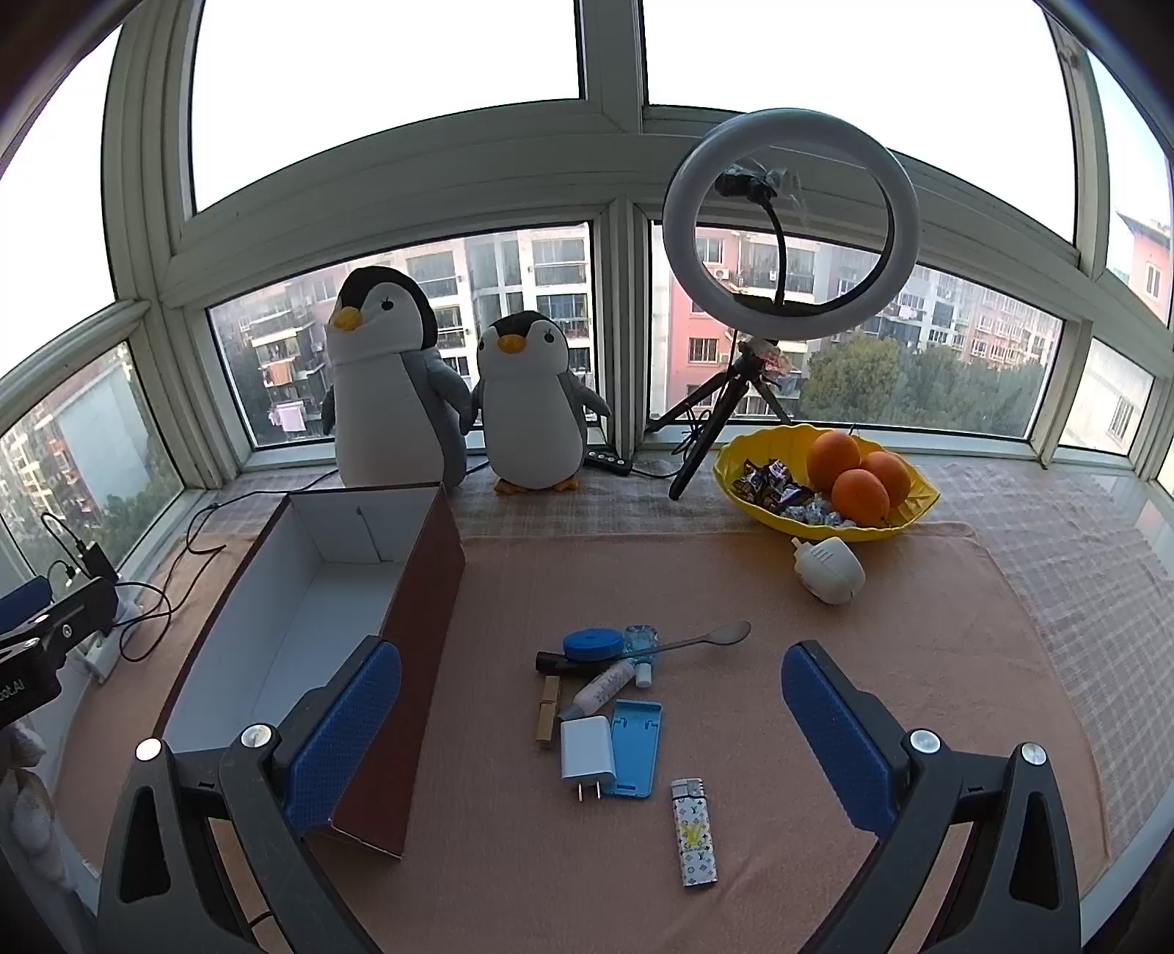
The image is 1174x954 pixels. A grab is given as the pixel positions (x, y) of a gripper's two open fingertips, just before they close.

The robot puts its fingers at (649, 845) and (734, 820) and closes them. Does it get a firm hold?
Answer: Yes

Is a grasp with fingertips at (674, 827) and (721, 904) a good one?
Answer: No

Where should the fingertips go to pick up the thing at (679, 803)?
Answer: [[660, 837], [723, 829]]

